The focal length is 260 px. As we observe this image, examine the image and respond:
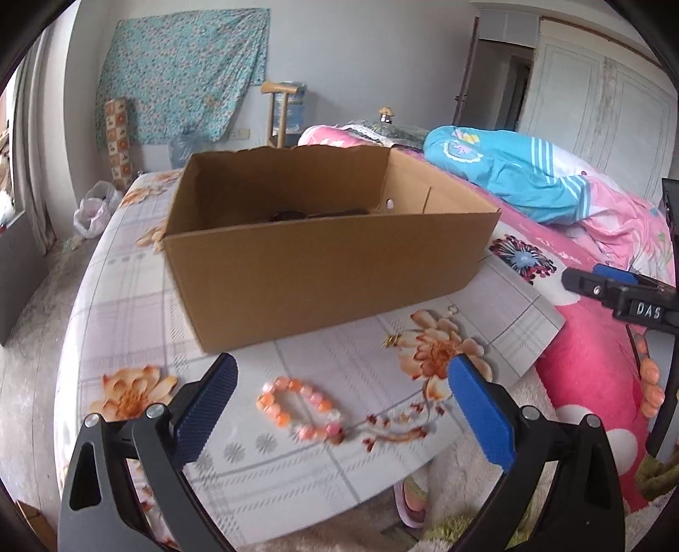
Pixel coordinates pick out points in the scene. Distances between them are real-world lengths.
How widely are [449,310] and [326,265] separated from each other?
0.541ft

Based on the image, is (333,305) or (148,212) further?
(148,212)

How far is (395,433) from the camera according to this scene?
166mm

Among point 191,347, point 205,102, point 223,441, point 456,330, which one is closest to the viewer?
point 223,441

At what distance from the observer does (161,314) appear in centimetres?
21.2

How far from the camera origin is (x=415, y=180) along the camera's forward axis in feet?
1.096

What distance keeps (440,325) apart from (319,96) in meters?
2.219

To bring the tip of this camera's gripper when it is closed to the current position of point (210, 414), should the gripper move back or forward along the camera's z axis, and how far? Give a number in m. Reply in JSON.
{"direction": "back", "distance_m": 0.053}

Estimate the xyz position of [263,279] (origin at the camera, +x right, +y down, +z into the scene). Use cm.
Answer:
(-4.9, -0.5, 16.4)

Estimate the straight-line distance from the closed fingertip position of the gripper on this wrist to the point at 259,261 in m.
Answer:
0.073

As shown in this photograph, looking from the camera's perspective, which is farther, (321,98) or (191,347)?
(321,98)

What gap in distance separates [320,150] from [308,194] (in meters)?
0.068

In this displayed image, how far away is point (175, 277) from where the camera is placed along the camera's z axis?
13.3 centimetres

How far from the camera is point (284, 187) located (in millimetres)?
341

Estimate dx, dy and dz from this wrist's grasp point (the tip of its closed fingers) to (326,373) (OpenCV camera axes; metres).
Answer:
(-0.010, 0.035, 0.069)

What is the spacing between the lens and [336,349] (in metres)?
0.218

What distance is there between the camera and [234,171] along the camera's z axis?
0.294 meters

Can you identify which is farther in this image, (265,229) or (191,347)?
(191,347)

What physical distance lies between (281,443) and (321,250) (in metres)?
0.133

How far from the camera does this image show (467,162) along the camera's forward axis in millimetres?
621

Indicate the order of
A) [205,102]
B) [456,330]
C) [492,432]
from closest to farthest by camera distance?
[492,432], [456,330], [205,102]

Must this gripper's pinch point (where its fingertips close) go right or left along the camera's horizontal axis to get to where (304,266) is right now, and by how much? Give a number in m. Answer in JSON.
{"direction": "left", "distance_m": 0.023}

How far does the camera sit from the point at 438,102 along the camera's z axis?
85.40 inches

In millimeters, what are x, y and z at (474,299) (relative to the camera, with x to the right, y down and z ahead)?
(164, 17, 289)

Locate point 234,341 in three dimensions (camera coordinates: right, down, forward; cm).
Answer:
(-8.5, 4.4, 19.5)

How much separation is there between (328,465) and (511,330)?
0.244 meters

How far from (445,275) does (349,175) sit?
21.5cm
